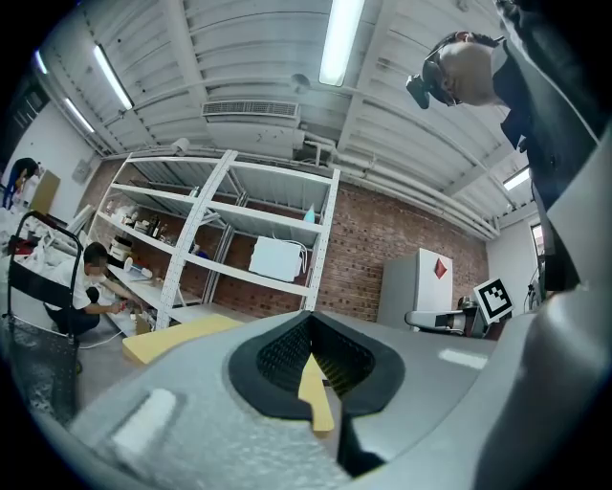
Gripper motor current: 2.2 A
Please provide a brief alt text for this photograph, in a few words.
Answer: Workshop with shelving and a brick wall
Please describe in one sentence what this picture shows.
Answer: A wide-angle view past a dark gripper shows a workshop with white metal shelving against a brick wall, a person crouching at the left, and another person wearing headgear at the upper right.
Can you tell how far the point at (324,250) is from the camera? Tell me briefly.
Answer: Around 927 millimetres.
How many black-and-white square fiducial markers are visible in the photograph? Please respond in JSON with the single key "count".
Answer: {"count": 1}
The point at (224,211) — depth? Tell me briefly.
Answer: The camera is 973 millimetres from the point at (224,211).
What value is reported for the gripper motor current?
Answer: The reported gripper motor current is 2.2 A.
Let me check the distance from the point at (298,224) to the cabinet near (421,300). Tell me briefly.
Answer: The distance is about 1113 millimetres.
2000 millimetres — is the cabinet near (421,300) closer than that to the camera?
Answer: Yep
